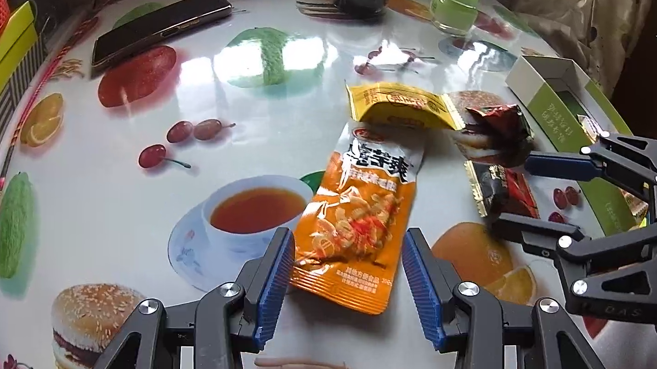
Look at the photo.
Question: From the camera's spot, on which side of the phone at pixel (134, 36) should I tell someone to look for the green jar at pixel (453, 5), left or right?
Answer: Right.

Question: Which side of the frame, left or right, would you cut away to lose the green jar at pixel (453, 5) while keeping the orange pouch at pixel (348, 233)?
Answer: Right.

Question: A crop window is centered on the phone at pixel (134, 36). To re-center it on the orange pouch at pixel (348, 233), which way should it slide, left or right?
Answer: Right.

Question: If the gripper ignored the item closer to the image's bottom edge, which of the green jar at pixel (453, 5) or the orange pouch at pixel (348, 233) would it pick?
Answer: The green jar.

